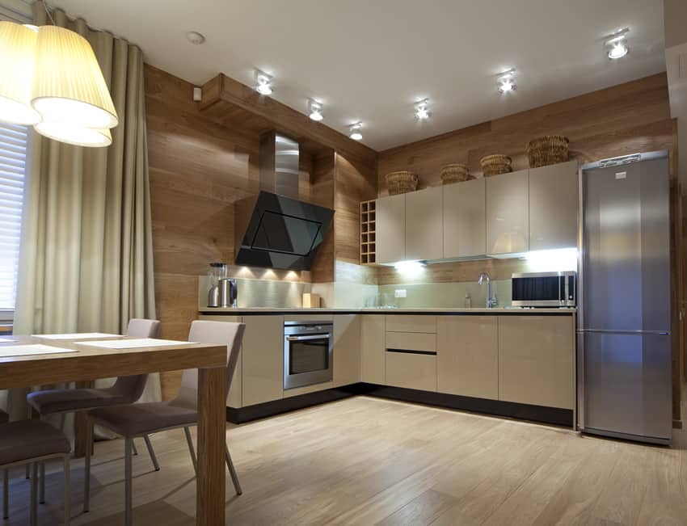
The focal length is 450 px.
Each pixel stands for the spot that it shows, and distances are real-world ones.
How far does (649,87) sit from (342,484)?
3.69 metres

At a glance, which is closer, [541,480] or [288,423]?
[541,480]

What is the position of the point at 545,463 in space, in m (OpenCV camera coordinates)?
(1.12, 1.11, 2.48)

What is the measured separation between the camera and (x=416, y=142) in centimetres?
496

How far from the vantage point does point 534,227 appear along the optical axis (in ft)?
12.4

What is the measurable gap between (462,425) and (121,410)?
2.35 m

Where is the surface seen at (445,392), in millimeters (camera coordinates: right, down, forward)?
(860, 1088, 3771)

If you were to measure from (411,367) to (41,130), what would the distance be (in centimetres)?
318

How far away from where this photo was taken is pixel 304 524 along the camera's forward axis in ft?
5.81

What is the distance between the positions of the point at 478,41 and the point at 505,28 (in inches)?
7.8

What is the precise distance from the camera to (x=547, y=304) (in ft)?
11.6

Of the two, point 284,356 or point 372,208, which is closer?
point 284,356

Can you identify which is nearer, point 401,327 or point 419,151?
point 401,327

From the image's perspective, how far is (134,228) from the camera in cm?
318

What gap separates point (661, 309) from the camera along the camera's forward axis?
2859 mm

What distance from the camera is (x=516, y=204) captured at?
3906mm

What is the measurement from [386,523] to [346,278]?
123 inches

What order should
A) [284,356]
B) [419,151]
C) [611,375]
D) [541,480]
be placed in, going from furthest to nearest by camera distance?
[419,151] → [284,356] → [611,375] → [541,480]

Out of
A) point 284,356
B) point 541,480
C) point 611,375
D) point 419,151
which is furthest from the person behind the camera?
point 419,151

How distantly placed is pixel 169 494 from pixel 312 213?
2830 millimetres

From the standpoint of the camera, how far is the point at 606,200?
3107 mm

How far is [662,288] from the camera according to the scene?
9.39 feet

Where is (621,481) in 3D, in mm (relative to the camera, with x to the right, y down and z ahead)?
(1395, 1094, 2246)
